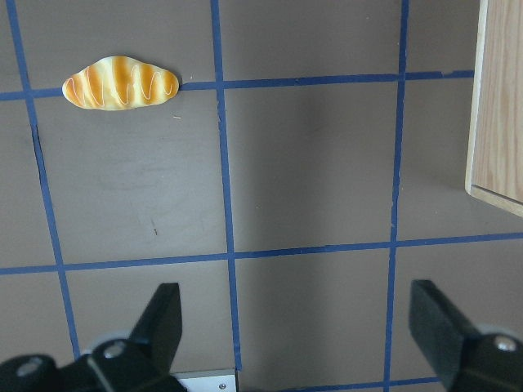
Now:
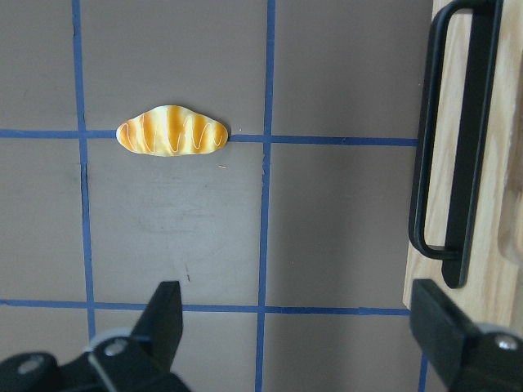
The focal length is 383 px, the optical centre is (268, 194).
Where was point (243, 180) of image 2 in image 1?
[199, 130]
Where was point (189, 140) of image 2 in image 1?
[138, 90]
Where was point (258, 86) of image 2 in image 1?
[205, 30]
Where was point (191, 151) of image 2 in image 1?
[142, 102]
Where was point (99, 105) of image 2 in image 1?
[41, 62]
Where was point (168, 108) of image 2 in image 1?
[113, 59]
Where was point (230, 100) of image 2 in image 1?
[178, 47]
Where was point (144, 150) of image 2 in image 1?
[93, 105]
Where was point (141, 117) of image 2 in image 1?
[86, 70]
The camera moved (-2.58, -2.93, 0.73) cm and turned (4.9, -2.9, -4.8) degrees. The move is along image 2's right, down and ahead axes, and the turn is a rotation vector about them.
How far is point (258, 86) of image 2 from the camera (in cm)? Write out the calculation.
In image 1: (205, 30)
Lens distortion: small
Corrected for the turn = (205, 30) rotated by (-4.9, 2.9, 4.8) degrees = (238, 65)
Shift in y = 65 - 86 = -21 px
Pixels from centre = 65 - 194 = -129 px
Depth = (focal length · move down - pixels from centre · move ahead) / shift = (383 · (-2.93) - (-129) · 0.73) / (-21) = (-1122.19 - (-94.17)) / (-21) = -1028.02 / (-21) = 49.0 cm
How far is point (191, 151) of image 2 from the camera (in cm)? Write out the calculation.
In image 1: (142, 102)
Lens distortion: small
Corrected for the turn = (142, 102) rotated by (-4.9, 2.9, 4.8) degrees = (172, 128)
Shift in y = 128 - 151 = -23 px
Pixels from centre = 128 - 194 = -66 px
Depth = (focal length · move down - pixels from centre · move ahead) / shift = (383 · (-2.93) - (-66) · 0.73) / (-23) = (-1122.19 - (-48.18)) / (-23) = -1074.01 / (-23) = 46.7 cm
